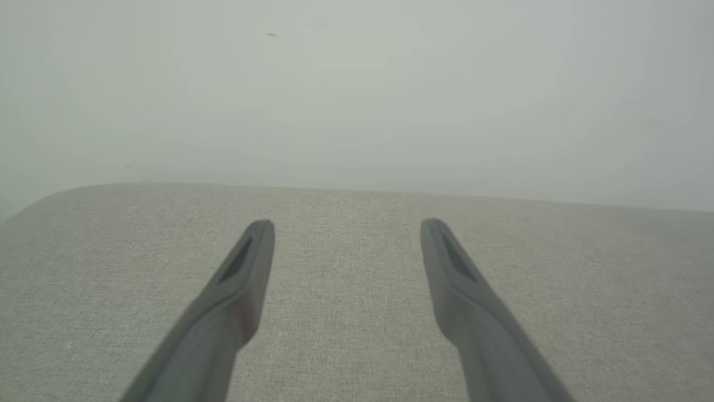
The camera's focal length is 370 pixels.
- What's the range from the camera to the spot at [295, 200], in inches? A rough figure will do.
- 18 in from the camera.
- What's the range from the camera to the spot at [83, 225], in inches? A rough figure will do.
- 15 in from the camera.
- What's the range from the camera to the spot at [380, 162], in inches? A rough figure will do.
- 26 in from the camera.
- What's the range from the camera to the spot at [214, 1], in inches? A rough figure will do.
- 21 in from the camera.
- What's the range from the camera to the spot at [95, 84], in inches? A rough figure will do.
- 24 in from the camera.
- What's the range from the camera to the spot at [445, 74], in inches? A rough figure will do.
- 23 in from the camera.
